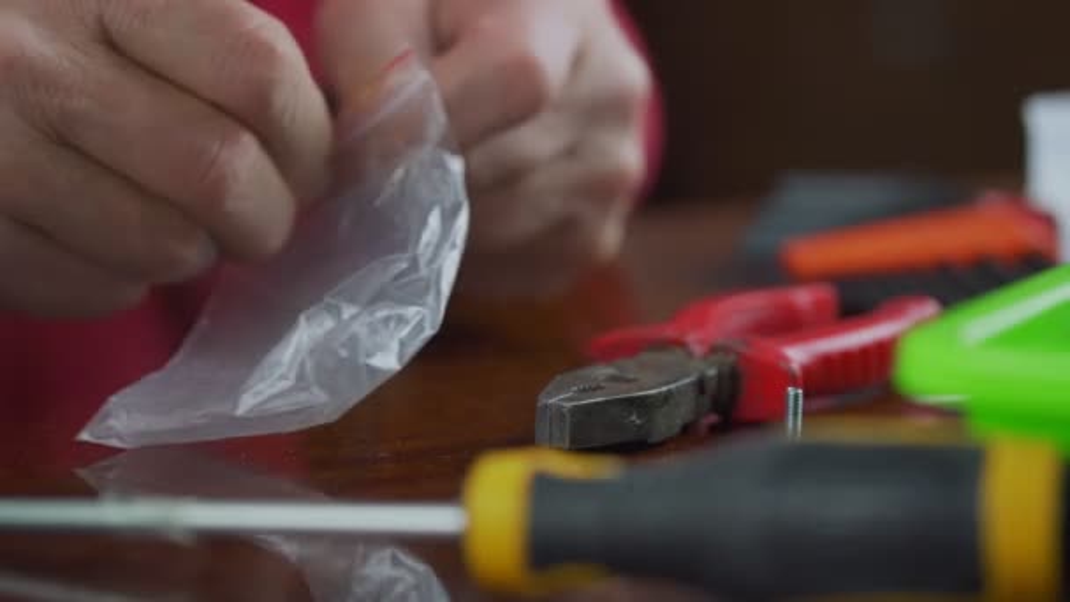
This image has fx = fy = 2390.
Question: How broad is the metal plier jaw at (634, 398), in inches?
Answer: around 0.8 in

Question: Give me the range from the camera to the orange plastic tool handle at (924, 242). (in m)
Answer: around 0.855 m

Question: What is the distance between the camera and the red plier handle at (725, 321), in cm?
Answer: around 67.8 cm

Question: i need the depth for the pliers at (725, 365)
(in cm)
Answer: around 60.7 cm

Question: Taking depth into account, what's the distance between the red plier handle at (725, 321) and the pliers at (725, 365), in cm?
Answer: around 7.2 cm

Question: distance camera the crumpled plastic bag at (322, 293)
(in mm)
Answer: around 656 mm

